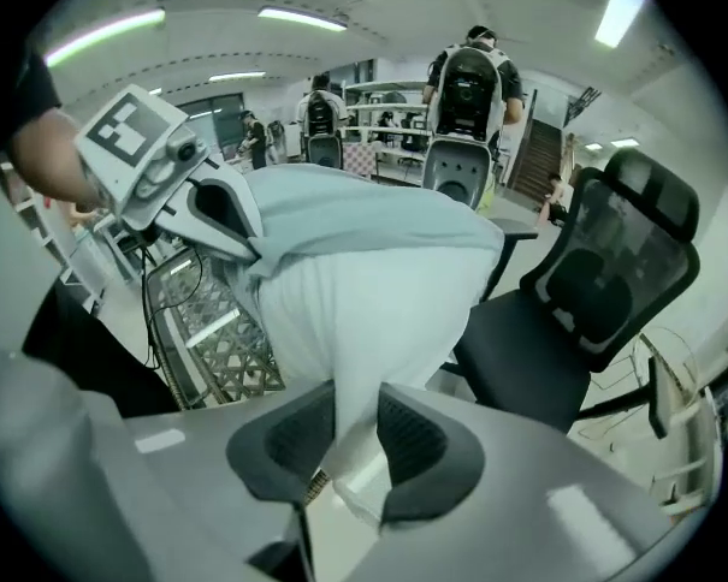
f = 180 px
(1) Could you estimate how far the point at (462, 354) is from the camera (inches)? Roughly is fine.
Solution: Approx. 19 inches.
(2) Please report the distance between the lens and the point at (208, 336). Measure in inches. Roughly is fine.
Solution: Approx. 9 inches.
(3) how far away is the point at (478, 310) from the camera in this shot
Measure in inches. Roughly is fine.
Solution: Approx. 22 inches.
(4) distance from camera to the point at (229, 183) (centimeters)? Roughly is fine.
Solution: Approx. 14 centimeters.
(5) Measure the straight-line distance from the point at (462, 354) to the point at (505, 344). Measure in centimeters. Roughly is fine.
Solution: Approx. 15 centimeters.
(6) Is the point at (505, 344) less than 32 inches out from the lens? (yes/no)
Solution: Yes.
